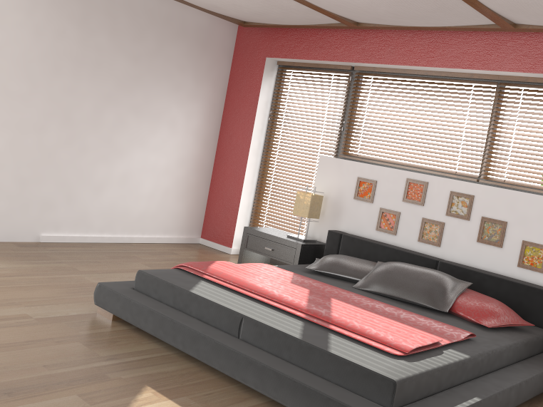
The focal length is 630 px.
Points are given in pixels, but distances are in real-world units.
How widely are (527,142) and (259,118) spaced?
109 inches

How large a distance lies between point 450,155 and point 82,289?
3.14 metres

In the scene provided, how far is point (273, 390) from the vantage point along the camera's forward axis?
2927 mm

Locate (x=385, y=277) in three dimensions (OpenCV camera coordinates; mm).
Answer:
(805, 520, 4449)

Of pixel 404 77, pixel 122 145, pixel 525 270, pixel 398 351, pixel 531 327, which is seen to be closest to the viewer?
pixel 398 351

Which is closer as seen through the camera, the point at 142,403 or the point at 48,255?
the point at 142,403

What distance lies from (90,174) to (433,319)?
11.5ft

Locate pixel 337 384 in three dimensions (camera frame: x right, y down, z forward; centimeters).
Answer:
(30, 82, 289)

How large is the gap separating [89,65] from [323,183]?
237cm

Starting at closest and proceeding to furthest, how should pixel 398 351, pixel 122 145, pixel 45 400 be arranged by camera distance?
pixel 45 400 → pixel 398 351 → pixel 122 145

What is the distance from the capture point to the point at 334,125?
615 cm

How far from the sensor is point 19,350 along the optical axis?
10.2 feet

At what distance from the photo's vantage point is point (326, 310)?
3.49 meters

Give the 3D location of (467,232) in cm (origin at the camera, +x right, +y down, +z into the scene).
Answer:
(153, 23, 491)

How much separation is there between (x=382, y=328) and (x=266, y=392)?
745 mm

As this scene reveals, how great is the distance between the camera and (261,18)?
5762 millimetres

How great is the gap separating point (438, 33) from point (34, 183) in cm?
368

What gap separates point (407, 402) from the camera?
280 centimetres

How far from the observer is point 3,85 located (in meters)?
5.11

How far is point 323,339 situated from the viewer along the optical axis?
123 inches

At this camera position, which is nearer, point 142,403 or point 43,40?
point 142,403

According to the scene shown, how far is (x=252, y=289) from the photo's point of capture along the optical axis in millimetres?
3746
